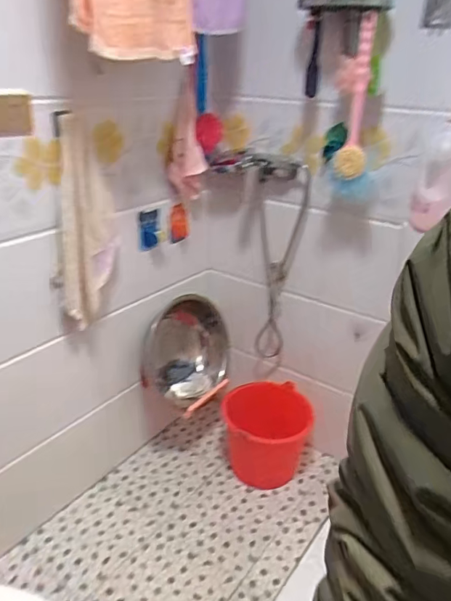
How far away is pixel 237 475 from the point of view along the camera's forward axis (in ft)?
5.447

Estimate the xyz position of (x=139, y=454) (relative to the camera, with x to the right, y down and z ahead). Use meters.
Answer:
(-0.309, 0.552, 1.730)

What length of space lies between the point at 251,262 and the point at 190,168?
42.5 centimetres

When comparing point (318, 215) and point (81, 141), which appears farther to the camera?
point (318, 215)

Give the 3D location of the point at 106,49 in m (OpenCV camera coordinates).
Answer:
(-0.247, -0.521, 1.013)

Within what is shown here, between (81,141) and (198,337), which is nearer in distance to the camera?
(81,141)

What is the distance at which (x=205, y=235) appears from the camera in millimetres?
1701

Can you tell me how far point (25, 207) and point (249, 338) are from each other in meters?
0.949

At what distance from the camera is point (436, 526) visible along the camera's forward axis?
21.6 centimetres

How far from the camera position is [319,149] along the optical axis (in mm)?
1490

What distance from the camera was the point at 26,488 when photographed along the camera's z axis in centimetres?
190.1

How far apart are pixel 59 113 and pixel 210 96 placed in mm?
577

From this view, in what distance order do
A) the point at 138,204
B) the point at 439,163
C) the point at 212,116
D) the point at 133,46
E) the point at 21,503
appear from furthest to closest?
the point at 21,503
the point at 212,116
the point at 138,204
the point at 439,163
the point at 133,46

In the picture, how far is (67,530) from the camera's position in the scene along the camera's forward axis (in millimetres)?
1445

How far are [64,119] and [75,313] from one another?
1.570 feet

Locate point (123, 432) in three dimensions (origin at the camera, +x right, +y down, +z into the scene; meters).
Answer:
(-0.461, 0.598, 2.184)

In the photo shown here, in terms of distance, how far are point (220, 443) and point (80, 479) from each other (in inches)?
27.05

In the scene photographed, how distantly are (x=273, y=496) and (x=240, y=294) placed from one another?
2.332ft

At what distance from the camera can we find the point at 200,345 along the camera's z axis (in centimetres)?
175.0

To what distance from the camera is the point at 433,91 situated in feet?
4.491

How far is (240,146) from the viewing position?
1.683 meters

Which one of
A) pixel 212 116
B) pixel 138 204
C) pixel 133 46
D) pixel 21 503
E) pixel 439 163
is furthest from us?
pixel 21 503

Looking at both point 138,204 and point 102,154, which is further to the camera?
point 138,204
